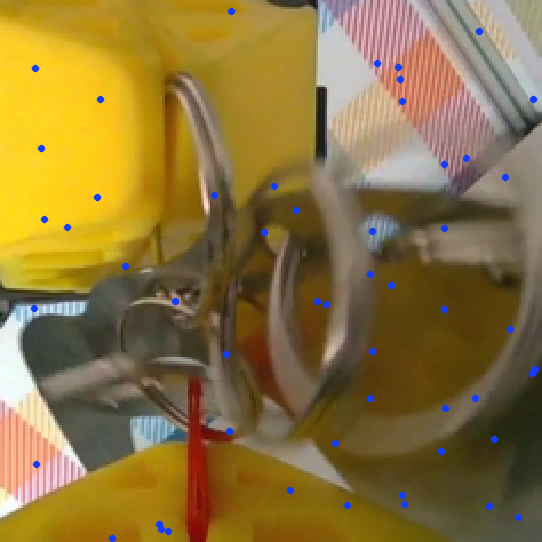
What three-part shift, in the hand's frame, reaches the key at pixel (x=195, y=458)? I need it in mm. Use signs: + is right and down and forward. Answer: [0, -13, -9]
